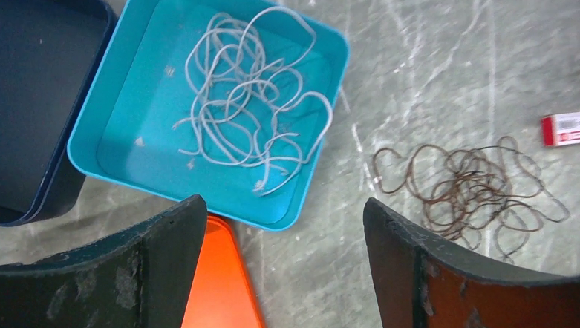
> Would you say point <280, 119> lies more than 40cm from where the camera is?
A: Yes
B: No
B: No
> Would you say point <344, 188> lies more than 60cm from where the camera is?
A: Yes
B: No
B: No
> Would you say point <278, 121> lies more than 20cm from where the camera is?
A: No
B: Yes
B: Yes
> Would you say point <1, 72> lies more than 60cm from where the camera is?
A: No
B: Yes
A: No
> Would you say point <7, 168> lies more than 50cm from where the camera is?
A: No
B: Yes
A: No
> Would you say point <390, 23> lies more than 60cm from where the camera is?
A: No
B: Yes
A: No
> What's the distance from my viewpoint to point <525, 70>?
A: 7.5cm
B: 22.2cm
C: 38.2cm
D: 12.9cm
C: 38.2cm
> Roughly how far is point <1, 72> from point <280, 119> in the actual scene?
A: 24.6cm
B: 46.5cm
A: 24.6cm
